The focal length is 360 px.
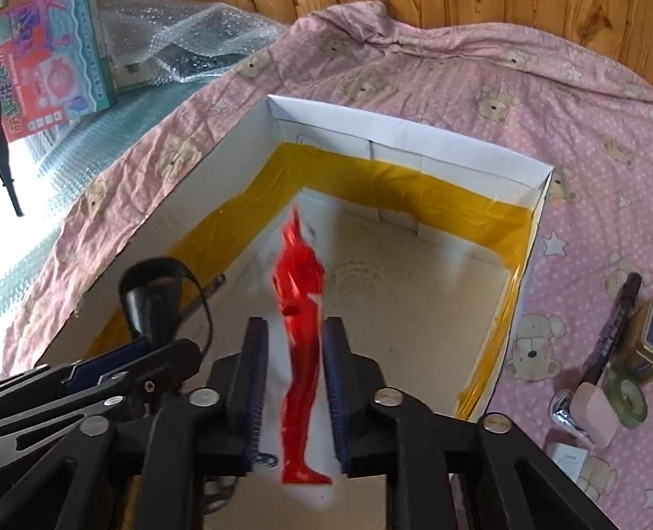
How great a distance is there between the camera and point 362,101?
417 millimetres

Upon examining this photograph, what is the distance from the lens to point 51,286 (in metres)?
0.369

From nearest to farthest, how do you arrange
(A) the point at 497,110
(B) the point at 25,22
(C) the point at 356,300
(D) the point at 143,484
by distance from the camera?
(D) the point at 143,484 → (C) the point at 356,300 → (A) the point at 497,110 → (B) the point at 25,22

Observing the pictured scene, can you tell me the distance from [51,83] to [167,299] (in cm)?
71.2

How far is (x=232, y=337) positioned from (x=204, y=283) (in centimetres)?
5.1

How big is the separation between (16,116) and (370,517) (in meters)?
0.923

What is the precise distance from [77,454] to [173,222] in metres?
0.202

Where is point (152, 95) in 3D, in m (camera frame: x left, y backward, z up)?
(0.339, -0.592, 0.332)

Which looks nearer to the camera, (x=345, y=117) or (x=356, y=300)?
(x=345, y=117)

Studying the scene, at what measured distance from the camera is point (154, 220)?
0.715 ft

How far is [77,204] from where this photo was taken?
39.7 centimetres

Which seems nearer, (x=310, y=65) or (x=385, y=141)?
(x=385, y=141)

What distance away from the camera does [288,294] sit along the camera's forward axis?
0.113 m

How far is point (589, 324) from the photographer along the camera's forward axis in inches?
9.49

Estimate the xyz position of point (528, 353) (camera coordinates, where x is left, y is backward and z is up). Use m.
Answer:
(-0.158, -0.244, -0.071)

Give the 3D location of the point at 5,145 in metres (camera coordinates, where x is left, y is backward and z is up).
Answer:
(0.602, -0.449, 0.214)

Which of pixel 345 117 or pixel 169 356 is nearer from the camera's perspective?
pixel 169 356

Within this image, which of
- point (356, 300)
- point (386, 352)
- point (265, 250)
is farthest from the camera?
point (265, 250)

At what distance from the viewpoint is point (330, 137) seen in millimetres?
267

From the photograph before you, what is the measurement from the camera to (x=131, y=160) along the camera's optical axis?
0.405m

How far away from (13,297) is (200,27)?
0.551 meters

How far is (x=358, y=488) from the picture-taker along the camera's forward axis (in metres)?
0.216

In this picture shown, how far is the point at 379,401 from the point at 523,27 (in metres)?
0.516
